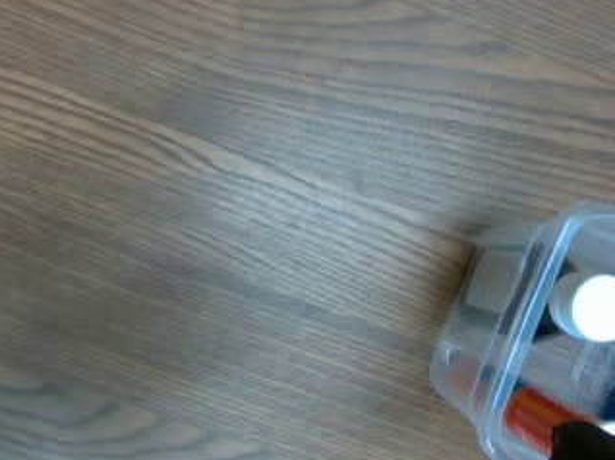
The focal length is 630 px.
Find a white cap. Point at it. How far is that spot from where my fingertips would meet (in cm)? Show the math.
Where the fingertips would meet: pixel (240, 442), depth: about 9.5 cm
White cap: pixel (594, 306), depth: about 27.2 cm
Ahead = object depth - fingertip depth = 27.2 - 9.5 = 17.7 cm
Right of the fingertips: about 15.3 cm
Down from the fingertips: about 0.4 cm
Total distance = sqrt(ahead^2 + right^2 + down^2) = sqrt(17.7^2 + 15.3^2 + 0.4^2) = 23.4 cm
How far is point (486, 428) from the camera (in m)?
0.289
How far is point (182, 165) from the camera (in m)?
0.366
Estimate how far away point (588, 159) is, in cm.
39.4
